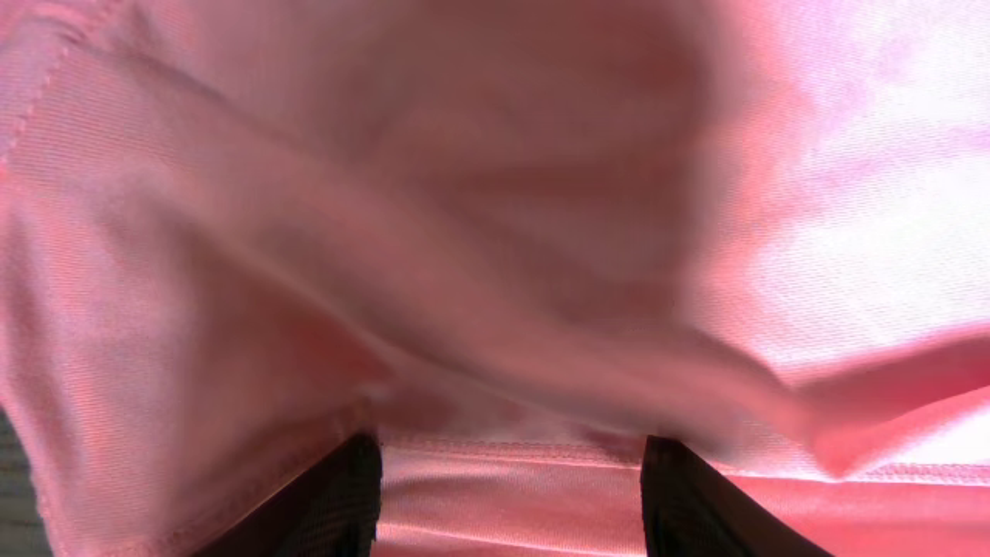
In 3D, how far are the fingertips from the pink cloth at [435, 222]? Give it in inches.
2 in
